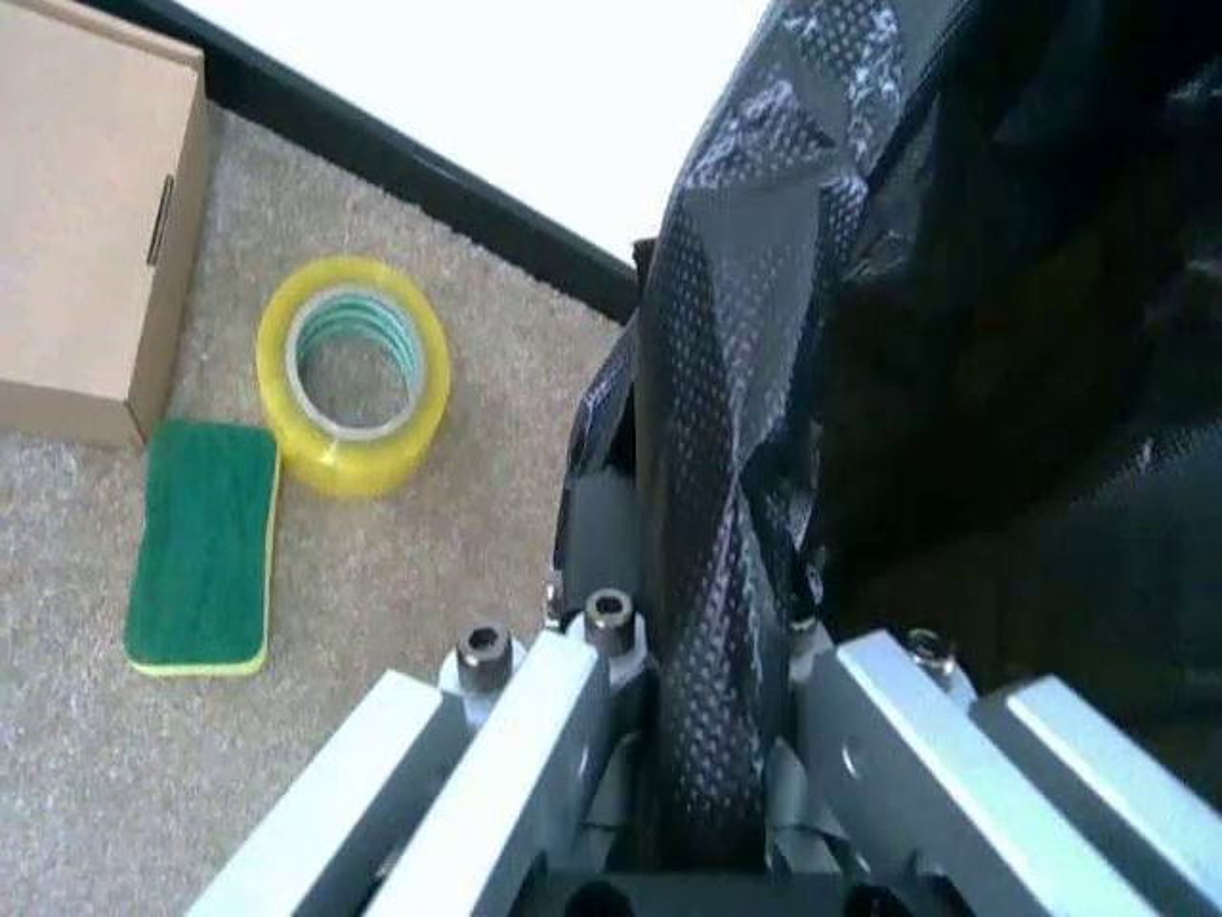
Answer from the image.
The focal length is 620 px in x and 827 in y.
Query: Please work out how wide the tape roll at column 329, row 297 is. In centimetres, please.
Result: about 11.8 cm
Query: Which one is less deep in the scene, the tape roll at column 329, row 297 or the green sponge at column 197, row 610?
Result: the green sponge
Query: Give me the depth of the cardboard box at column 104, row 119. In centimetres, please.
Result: about 36.9 cm
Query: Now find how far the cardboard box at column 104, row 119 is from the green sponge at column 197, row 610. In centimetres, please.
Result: about 22.9 cm
